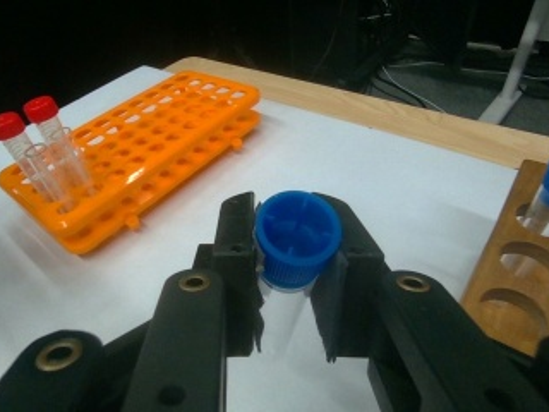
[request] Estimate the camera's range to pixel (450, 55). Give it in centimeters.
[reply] It's about 153.7cm away.
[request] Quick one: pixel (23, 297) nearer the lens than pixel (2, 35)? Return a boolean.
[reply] True
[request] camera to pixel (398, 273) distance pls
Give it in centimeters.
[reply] Estimated at 7.5cm.
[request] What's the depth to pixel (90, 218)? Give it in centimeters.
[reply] Looks like 27.8cm.
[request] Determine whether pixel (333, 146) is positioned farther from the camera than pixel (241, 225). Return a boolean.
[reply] True
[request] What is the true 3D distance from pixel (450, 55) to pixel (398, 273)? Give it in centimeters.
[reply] Somewhere around 172.2cm.
